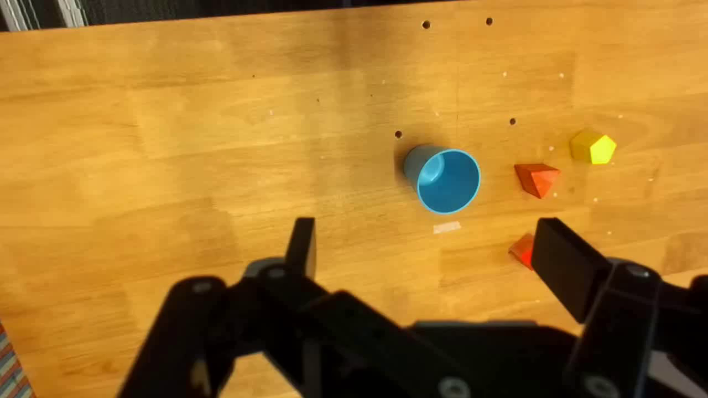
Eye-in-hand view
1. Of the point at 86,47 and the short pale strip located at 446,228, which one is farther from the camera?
the short pale strip located at 446,228
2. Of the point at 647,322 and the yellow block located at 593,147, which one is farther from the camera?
the yellow block located at 593,147
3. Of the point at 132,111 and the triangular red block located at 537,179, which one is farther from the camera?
the triangular red block located at 537,179
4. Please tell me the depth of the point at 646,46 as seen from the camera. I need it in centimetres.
53.8 cm
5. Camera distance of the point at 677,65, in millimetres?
554 mm
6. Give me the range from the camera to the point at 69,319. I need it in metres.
0.511 m
